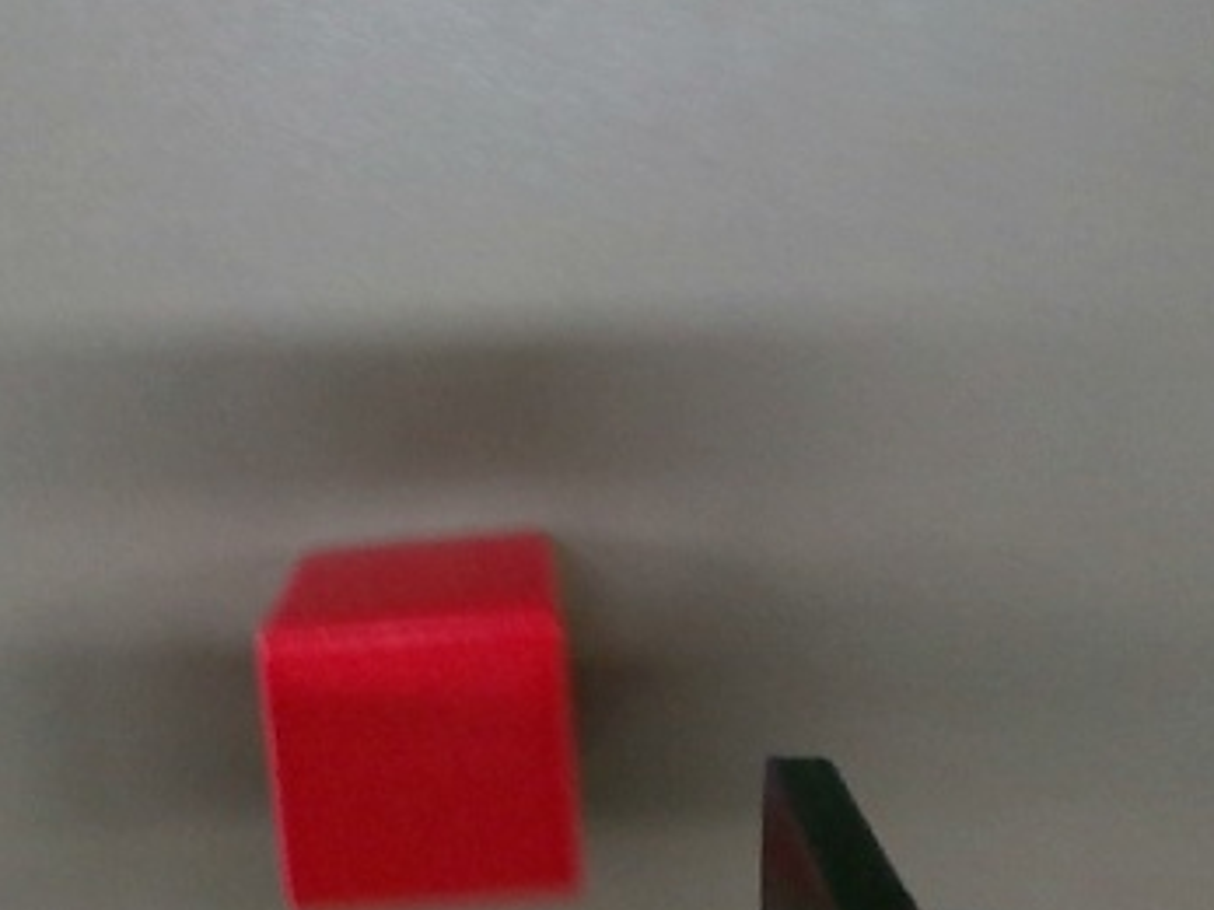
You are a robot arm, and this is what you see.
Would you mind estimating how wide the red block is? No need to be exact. 47 mm
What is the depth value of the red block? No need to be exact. 212 mm
